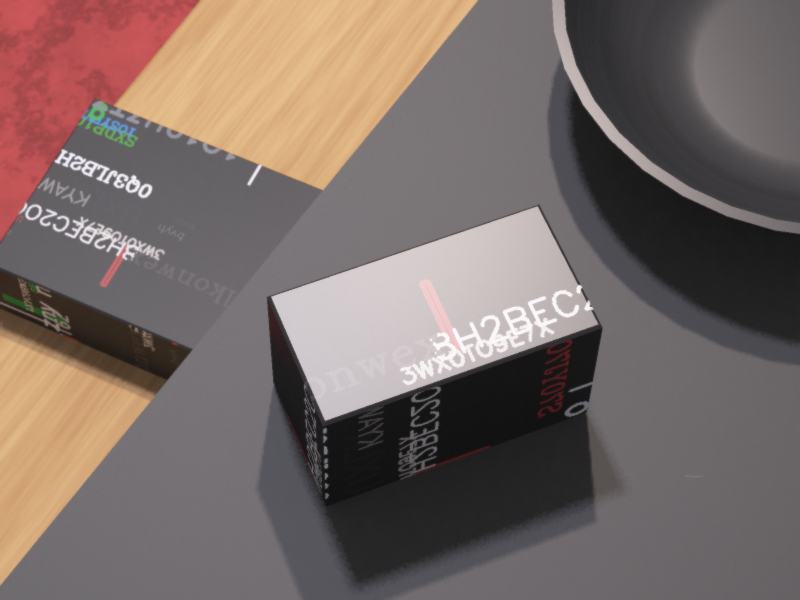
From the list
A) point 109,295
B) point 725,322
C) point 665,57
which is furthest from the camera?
point 109,295

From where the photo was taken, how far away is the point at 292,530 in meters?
0.517

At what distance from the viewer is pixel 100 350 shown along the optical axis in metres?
0.930

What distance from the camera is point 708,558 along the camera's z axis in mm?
515

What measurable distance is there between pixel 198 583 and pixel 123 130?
460 millimetres

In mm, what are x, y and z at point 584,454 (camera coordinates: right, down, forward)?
(43, 36, 528)

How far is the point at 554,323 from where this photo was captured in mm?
497

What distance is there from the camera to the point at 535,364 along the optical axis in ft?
1.638

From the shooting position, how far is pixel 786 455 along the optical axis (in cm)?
52.8

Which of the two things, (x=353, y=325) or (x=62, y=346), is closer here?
(x=353, y=325)

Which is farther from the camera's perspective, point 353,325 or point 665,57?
point 665,57

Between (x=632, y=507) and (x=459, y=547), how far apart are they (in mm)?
42

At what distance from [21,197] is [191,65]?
99.2 centimetres

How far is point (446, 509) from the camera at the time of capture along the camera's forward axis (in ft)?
1.706

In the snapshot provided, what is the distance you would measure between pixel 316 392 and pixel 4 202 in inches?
59.80

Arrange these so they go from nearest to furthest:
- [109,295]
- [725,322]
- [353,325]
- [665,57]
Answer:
1. [353,325]
2. [725,322]
3. [665,57]
4. [109,295]

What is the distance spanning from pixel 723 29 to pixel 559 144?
55 millimetres

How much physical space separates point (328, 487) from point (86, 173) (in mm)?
447

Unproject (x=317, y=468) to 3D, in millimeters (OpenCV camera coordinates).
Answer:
(-19, 38, 512)

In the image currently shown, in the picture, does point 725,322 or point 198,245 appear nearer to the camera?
point 725,322

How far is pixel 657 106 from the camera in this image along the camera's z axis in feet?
1.871

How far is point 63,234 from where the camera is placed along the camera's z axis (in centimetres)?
91.7

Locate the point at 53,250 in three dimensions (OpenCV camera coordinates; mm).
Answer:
(-141, -20, 913)
